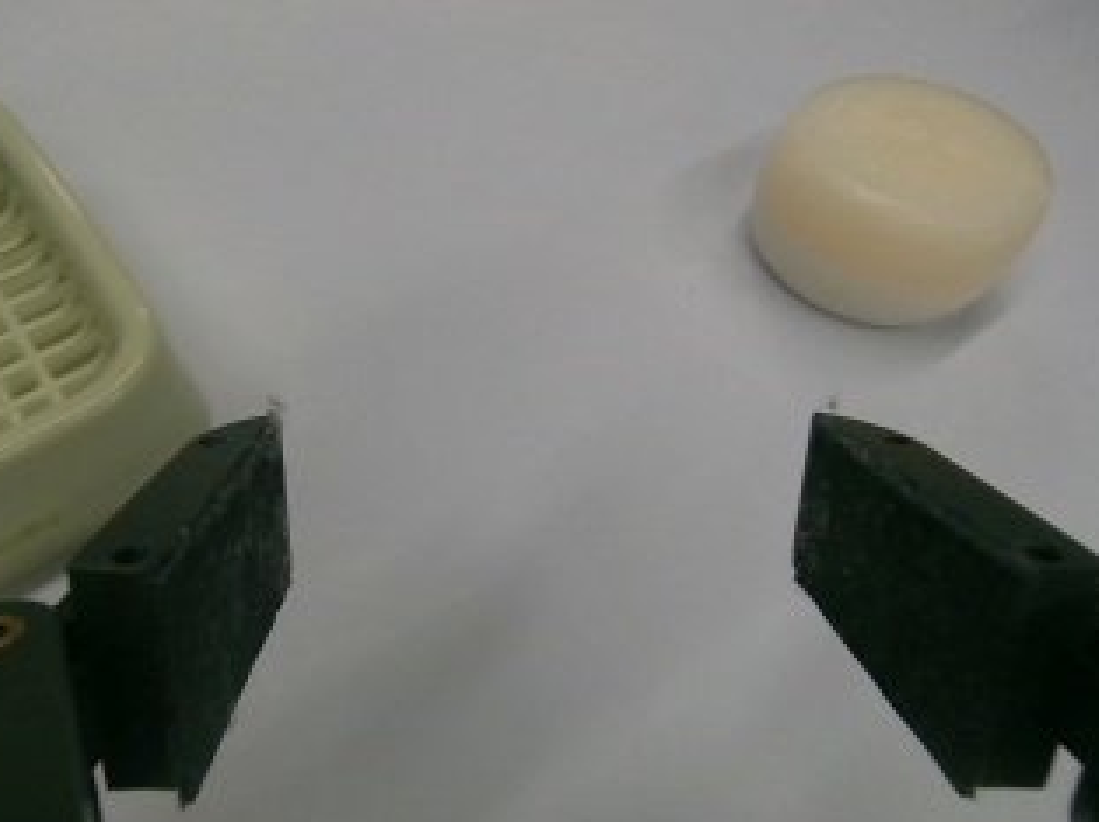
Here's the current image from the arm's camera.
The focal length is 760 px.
Can you estimate how wide the cream-coloured round soap-like ball actually is?
a: 0.034 meters
b: 0.061 meters
Answer: b
